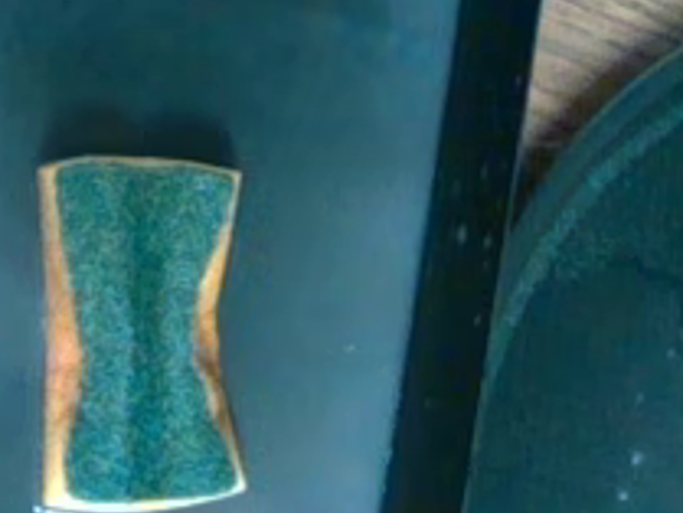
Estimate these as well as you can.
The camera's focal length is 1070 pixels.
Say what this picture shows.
A sponge with a green scouring face and orange-tan sides rests on a dark bluish surface, next to part of a dark rounded object.
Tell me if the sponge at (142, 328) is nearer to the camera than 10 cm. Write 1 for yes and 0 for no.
0
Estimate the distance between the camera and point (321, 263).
~31.7 cm.
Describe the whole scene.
On the left, a sponge with a green top and orange-tan edges, narrower in the middle, lies on a smooth, dark blue-grey surface with a black edge. To the right is part of a dark, rounded object with a curved rim and a few pale specks. A bit of brown wood-grain surface shows in the top right corner.
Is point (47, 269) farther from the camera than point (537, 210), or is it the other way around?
Point (537, 210).
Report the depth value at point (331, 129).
~32.3 cm.
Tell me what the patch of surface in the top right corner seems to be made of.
It seems to be made of wood, or something with a wood-grain finish.
